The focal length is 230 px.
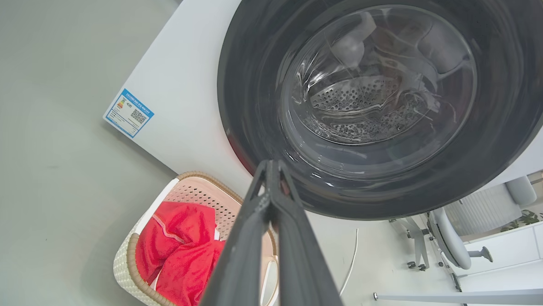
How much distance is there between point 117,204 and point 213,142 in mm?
239

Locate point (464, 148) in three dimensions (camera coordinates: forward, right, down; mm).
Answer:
(365, 323, -7)

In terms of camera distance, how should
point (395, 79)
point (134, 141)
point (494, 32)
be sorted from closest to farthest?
point (494, 32)
point (395, 79)
point (134, 141)

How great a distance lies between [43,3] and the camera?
490 millimetres

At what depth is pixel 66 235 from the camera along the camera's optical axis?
35.7cm

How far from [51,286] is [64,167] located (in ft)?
0.675

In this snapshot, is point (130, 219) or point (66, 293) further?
point (130, 219)

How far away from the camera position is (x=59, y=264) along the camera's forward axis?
333 mm

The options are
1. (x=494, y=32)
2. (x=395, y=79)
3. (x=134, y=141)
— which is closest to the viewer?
(x=494, y=32)

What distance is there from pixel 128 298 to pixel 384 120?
1.909ft

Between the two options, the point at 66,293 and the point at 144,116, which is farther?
the point at 144,116

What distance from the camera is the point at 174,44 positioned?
14.69 inches

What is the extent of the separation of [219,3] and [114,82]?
1.347 ft

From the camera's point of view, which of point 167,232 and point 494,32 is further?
point 167,232

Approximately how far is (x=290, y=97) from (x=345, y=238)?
1.172 m

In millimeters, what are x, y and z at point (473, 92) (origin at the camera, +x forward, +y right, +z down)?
(314, 290, -87)

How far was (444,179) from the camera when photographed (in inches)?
15.84

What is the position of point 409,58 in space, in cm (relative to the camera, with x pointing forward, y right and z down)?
(33.0, 20.5, -13.9)

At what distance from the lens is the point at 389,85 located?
375 mm

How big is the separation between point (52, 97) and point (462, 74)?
0.729 metres

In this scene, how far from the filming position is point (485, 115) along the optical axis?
0.324 m

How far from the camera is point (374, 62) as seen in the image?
0.354 metres

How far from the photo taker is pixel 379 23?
11.83 inches
